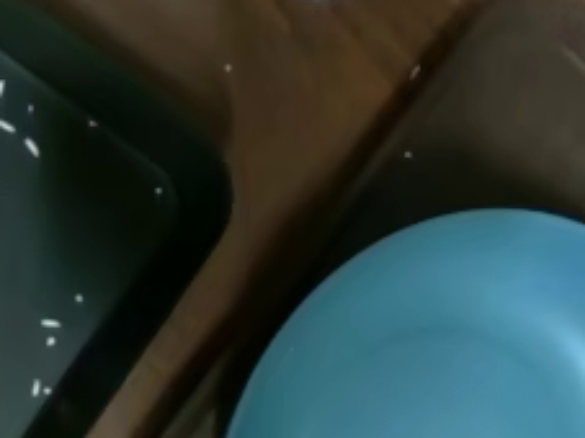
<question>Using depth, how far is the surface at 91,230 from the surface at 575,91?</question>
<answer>Estimated: 20.8 cm.</answer>
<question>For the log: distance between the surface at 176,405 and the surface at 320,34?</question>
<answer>The distance is about 14.9 cm.</answer>
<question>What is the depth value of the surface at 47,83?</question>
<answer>28.1 cm, roughly.</answer>
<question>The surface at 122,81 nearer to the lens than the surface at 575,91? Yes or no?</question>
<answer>Yes.</answer>
